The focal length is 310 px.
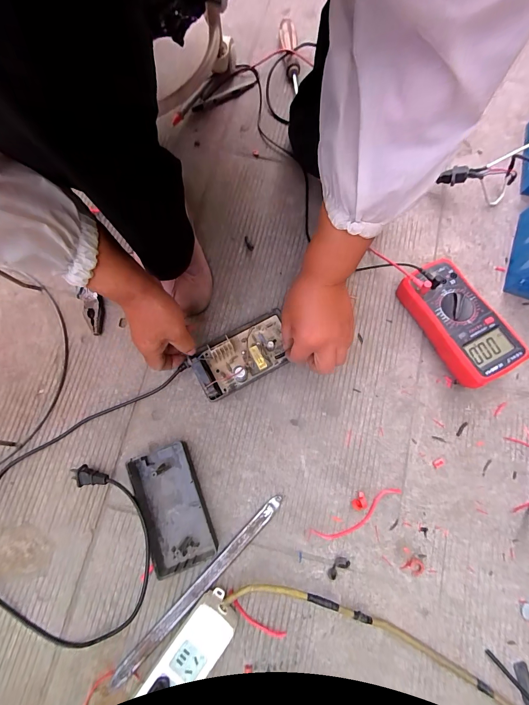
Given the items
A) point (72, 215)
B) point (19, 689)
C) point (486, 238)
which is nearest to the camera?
point (72, 215)

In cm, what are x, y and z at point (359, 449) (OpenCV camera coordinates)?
(13.5, 13.9, 44.4)

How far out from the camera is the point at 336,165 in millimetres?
256

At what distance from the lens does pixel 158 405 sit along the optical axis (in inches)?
17.86

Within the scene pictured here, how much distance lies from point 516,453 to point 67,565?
0.63m

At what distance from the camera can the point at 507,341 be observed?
42.4 centimetres

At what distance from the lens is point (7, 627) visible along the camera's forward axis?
1.289ft

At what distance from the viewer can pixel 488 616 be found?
1.309 ft

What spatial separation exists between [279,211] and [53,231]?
1.185 ft

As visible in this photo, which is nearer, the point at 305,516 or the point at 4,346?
the point at 305,516

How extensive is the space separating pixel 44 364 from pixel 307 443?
40.8 cm

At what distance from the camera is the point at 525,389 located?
18.00 inches

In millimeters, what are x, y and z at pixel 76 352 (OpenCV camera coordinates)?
(-286, 0, 470)

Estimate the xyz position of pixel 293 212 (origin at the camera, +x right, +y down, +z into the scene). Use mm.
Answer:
(48, -236, 523)

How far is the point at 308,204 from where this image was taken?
52.3 centimetres

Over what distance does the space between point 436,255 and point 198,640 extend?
0.63m

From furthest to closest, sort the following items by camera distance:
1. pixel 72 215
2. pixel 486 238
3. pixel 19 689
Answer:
pixel 486 238, pixel 19 689, pixel 72 215

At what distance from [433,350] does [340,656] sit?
42.7 cm

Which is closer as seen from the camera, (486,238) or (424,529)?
(424,529)

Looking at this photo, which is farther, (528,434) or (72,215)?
(528,434)

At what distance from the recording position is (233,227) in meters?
0.52

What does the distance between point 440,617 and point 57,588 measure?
497mm

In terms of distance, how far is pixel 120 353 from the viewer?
47.1 centimetres
